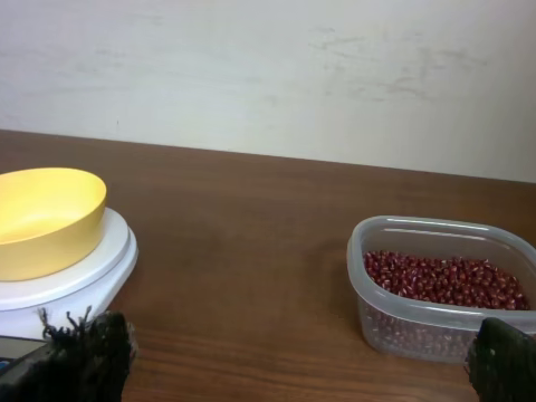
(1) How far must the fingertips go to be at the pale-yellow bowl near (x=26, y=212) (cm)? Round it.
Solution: 36 cm
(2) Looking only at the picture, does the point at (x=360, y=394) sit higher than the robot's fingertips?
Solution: no
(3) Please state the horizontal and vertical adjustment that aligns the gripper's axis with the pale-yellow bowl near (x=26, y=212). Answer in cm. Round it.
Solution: left by 26 cm, down by 8 cm
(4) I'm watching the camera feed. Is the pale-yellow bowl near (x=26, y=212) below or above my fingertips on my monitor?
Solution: above
